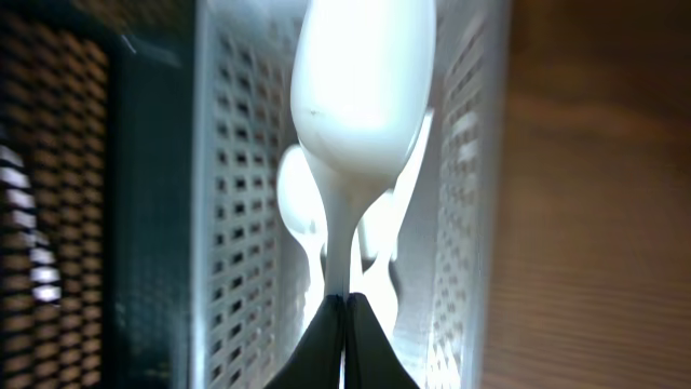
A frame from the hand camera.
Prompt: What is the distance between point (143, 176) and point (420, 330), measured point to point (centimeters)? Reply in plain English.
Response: ~22.1 centimetres

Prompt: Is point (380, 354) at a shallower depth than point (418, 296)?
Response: yes

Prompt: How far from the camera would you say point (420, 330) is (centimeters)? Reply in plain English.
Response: Looks like 22.5 centimetres.

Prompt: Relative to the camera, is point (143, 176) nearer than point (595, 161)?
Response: no

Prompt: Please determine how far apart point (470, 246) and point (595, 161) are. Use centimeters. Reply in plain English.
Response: Close to 8.6 centimetres.

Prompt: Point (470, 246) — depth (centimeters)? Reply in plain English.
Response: I'd say 21.8 centimetres.

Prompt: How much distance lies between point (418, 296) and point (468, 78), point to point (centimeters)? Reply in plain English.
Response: Looks like 13.9 centimetres.

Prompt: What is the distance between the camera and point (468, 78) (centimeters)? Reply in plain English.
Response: Looks like 21.1 centimetres.

